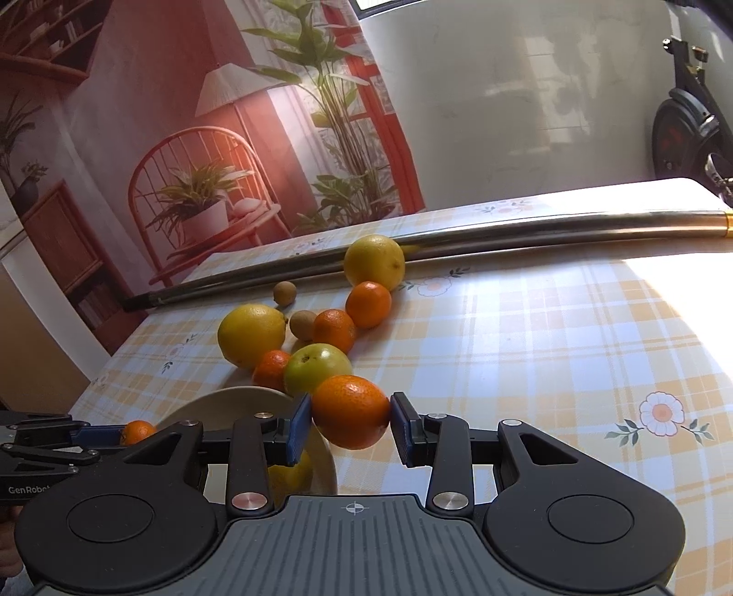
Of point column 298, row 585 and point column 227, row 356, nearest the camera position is point column 298, row 585.
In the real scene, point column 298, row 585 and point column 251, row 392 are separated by 20.8cm, point to point.
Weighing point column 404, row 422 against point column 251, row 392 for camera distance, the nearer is point column 404, row 422.
